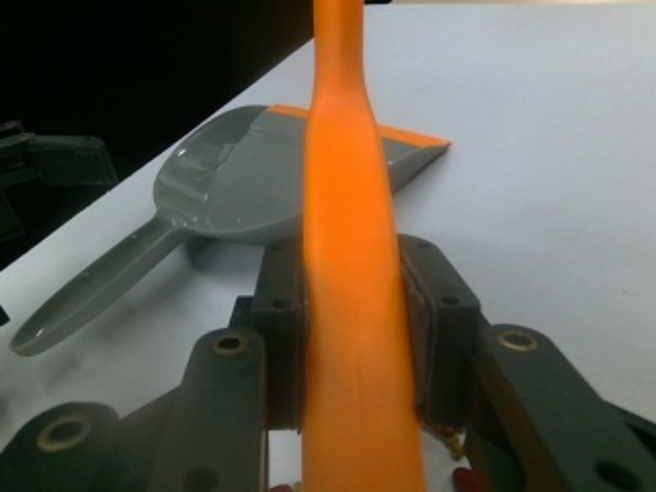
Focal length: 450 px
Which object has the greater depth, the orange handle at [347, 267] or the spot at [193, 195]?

the spot at [193, 195]

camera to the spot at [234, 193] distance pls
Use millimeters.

310 millimeters

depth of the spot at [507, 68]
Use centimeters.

30.7 centimeters

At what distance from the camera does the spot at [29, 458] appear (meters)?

0.050 meters

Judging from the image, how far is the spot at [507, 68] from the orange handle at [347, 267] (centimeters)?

27.9 centimeters

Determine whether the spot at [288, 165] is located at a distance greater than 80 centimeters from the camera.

no

